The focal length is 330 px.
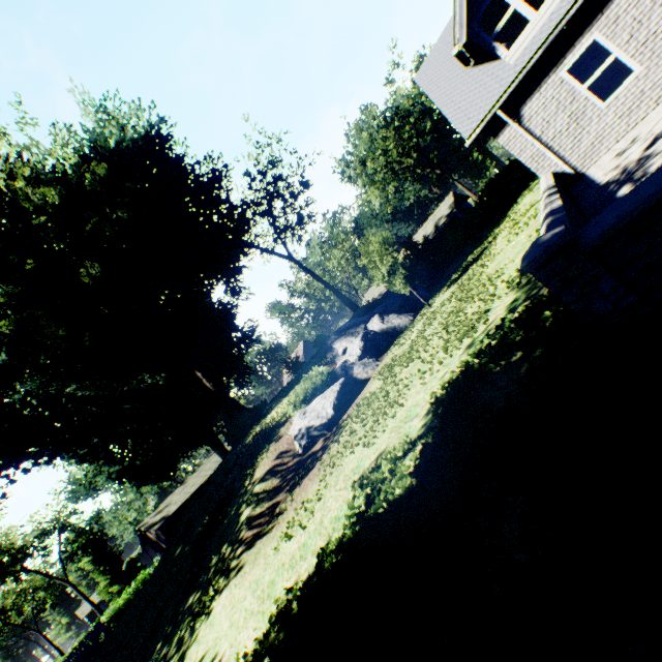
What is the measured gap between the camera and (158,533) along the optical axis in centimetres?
4197

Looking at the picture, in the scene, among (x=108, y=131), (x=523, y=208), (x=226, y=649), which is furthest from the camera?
(x=108, y=131)

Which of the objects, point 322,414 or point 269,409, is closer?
point 322,414

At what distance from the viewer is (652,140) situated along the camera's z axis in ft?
22.1

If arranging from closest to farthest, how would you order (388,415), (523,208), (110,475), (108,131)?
(388,415)
(523,208)
(108,131)
(110,475)

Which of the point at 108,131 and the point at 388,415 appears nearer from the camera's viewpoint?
the point at 388,415

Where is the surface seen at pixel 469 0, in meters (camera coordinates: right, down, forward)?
(4.11, -9.83, 9.84)

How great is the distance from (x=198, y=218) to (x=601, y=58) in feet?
93.0

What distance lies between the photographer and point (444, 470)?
3.82 m

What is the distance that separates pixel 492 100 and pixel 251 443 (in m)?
18.1

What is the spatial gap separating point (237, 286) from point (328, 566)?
35.7 metres

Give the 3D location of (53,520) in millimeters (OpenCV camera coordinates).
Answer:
(-41953, 28672, 50000)

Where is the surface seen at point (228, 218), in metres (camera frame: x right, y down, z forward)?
(-8.85, -9.65, 28.45)

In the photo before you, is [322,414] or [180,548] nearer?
[322,414]

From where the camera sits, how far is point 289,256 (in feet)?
102

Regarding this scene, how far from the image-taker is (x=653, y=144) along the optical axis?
6.45 m

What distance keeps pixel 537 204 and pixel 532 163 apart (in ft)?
10.7

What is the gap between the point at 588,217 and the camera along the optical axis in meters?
6.25

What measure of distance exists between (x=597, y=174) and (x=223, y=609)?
13430 millimetres

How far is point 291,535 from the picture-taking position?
645 cm

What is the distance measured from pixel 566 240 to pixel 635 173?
516 cm

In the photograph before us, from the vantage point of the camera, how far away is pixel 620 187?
6.05 m

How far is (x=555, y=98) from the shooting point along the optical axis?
971 cm
